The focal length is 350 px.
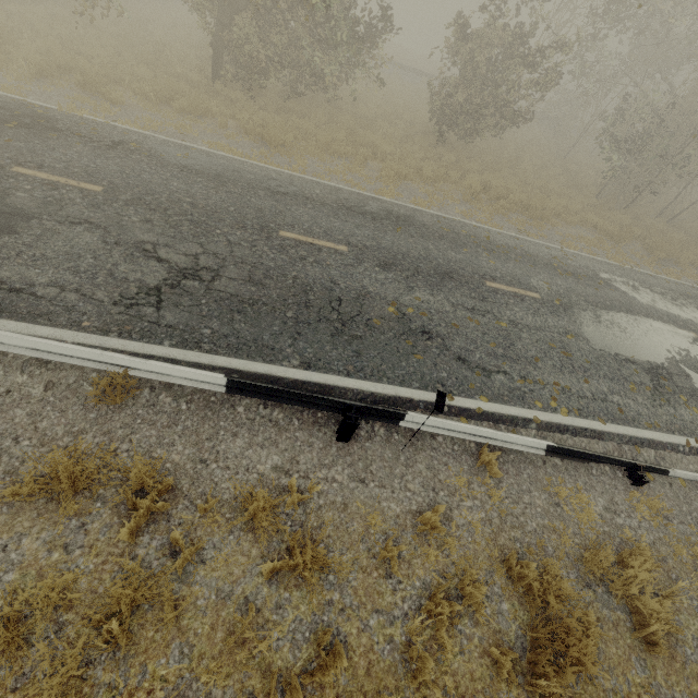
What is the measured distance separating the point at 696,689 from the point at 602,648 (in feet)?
3.85

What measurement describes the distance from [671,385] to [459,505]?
21.2 feet

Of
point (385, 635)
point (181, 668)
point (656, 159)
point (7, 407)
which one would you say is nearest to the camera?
point (181, 668)

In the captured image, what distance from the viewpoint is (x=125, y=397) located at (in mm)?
4473

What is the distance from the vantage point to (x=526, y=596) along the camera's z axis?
4.12m

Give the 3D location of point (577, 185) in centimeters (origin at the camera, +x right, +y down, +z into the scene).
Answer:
(1193, -851, 1822)

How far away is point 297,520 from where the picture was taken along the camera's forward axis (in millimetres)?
4051

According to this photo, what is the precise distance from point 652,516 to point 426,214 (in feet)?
28.7

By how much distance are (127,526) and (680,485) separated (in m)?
8.34

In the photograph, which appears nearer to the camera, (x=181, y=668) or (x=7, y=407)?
(x=181, y=668)

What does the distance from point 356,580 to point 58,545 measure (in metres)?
2.97

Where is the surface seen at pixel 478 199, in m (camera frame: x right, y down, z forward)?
(4.79, -5.56, 12.93)

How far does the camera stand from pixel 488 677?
3.56 metres

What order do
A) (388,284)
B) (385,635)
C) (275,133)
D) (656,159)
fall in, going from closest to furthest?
(385,635)
(388,284)
(275,133)
(656,159)

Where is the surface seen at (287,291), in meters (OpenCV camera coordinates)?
(-1.12, -1.04, 6.34)

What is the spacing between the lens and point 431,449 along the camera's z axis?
519cm

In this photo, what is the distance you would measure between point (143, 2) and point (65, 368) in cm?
2788

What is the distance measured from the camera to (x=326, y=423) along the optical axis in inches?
196

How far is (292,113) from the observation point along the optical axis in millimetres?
13977

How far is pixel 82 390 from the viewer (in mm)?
4379

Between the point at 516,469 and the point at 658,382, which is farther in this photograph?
the point at 658,382

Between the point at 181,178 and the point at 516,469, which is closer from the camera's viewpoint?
the point at 516,469

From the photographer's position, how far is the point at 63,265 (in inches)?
212
